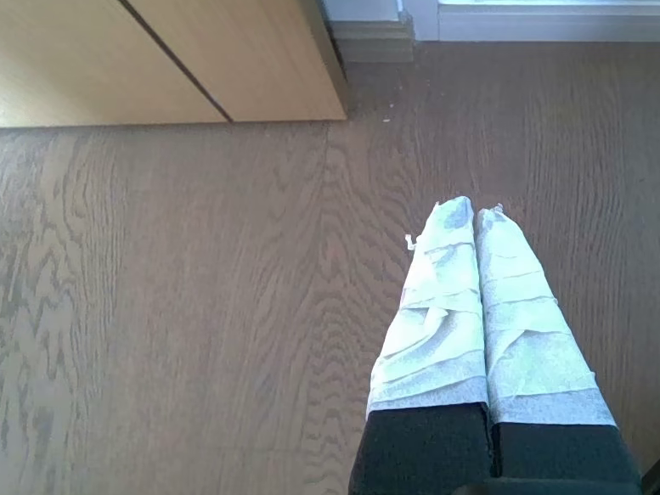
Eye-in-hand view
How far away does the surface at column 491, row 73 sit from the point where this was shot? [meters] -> 0.728
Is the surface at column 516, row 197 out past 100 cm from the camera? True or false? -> False.
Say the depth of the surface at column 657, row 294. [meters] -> 0.627
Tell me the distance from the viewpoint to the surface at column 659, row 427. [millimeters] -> 597
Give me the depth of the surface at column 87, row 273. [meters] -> 0.772
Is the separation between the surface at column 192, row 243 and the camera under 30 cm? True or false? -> False.
